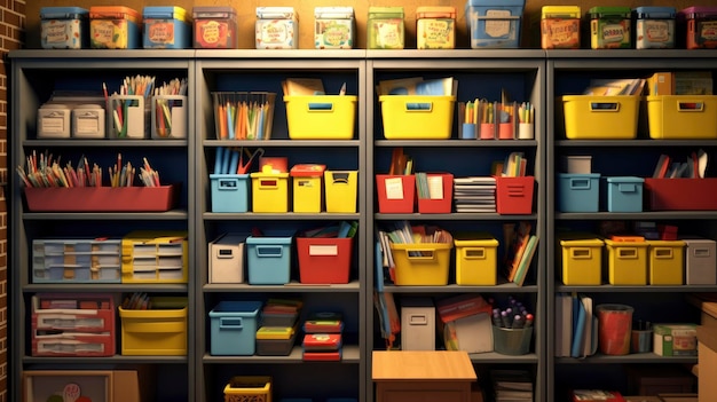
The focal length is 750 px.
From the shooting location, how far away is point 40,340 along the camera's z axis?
373 cm

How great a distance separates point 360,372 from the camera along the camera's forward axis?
12.3 feet

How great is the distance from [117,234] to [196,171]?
28.8 inches

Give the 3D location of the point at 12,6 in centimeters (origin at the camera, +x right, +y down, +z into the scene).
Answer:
(-174, -98, 379)

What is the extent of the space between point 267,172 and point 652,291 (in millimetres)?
1974

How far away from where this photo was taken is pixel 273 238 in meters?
3.74

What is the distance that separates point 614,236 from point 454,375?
138 centimetres

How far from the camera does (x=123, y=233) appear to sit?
13.4 ft

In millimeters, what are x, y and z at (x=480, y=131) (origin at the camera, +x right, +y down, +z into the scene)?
(601, -344, 3713)

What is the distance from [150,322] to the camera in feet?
12.2

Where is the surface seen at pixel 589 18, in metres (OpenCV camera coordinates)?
(1.16, -0.91, 3.79)

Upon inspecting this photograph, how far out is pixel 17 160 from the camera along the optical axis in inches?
145

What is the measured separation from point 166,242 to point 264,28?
3.81 feet

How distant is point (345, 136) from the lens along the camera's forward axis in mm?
3719

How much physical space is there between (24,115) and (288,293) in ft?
5.28

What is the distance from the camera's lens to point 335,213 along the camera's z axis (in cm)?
372

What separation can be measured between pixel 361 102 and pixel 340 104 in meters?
0.10

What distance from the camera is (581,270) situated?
3.70 metres
